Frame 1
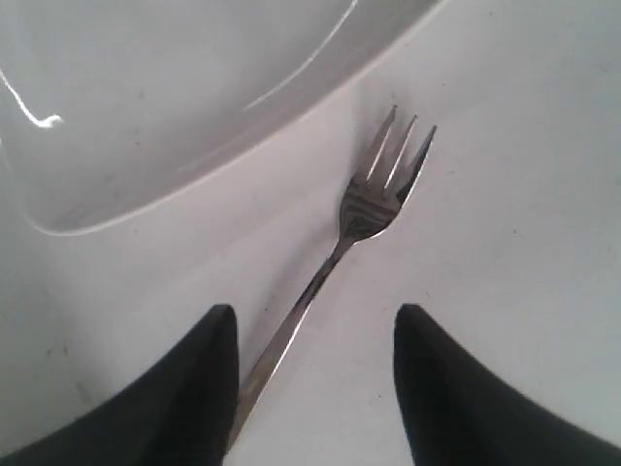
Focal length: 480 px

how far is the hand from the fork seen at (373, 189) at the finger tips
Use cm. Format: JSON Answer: {"answer_cm": 8.0}
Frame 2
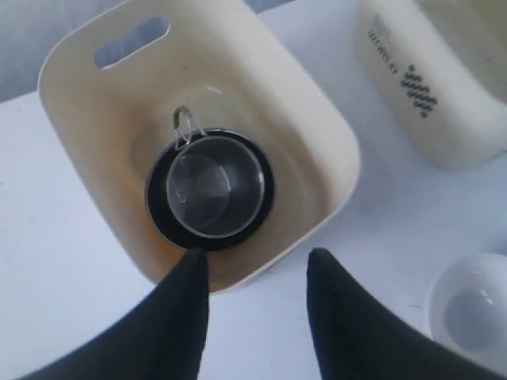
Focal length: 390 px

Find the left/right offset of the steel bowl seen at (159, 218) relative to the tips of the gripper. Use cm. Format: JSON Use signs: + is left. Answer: {"left_cm": 9.1}
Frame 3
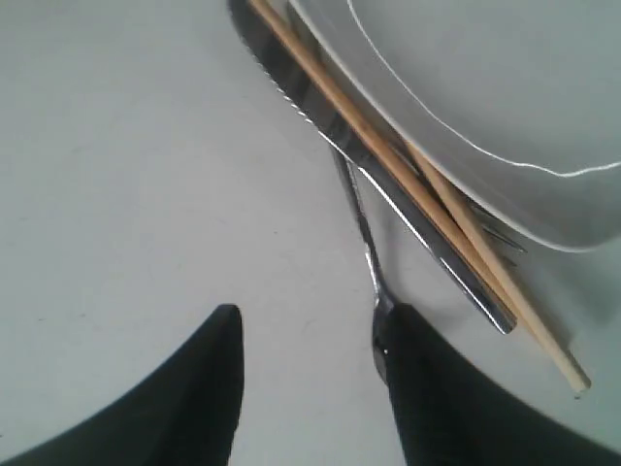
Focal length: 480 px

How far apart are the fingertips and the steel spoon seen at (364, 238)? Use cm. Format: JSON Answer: {"answer_cm": 11.5}
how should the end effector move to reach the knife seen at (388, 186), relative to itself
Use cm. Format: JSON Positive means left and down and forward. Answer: {"left_cm": -3.7, "down_cm": -0.3, "forward_cm": 11.9}
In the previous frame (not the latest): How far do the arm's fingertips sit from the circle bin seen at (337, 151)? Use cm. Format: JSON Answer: {"answer_cm": 21.5}
